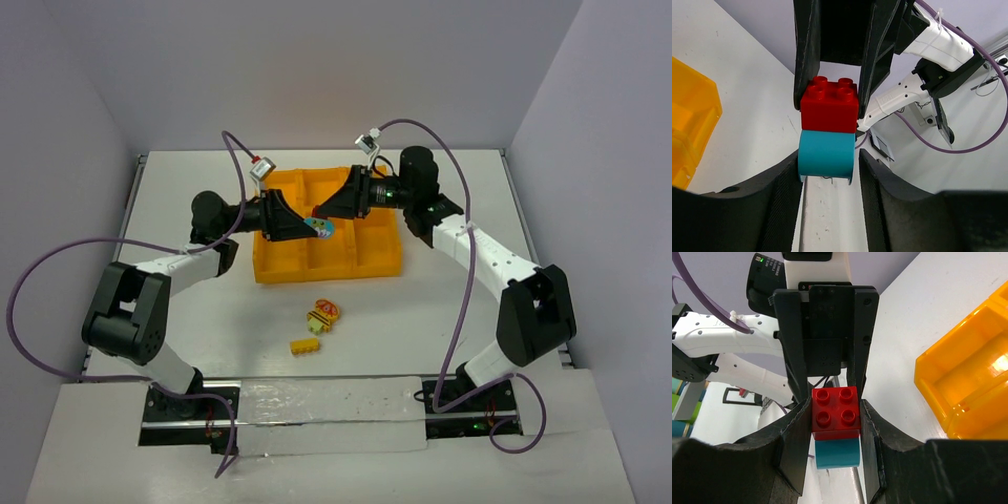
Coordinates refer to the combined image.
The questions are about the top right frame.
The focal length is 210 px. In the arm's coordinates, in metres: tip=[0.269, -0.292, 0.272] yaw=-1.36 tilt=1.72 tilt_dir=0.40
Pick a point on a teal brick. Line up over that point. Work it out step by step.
Teal brick: at (826, 155)
Spot straight below the gripper: (673, 249)
Error right in the image ≈ -0.018 m (measured in the arm's xy plane; from this camera angle, the point appears right of the landing spot)
Error up in the image ≈ -0.026 m (measured in the arm's xy plane; from this camera angle, the point appears above the landing spot)
Image right, in the arm's axes = (cos(yaw), sin(yaw)) = (cos(-1.36), sin(-1.36)) = (0.209, -0.978)
Image up, in the arm's axes = (-sin(yaw), cos(yaw)) = (0.978, 0.209)
Move = error right × image right + error up × image up = -0.018 × (0.209, -0.978) + (-0.026) × (0.978, 0.209) = (-0.029, 0.012) m
Target = tip + move = (0.269, -0.292) + (-0.029, 0.012) = (0.240, -0.280) m
Length of the move = √((-0.029)² + 0.012²) = 0.031 m
Already lined up (within 0.02 m)? 0.031 ≥ 0.02, so no
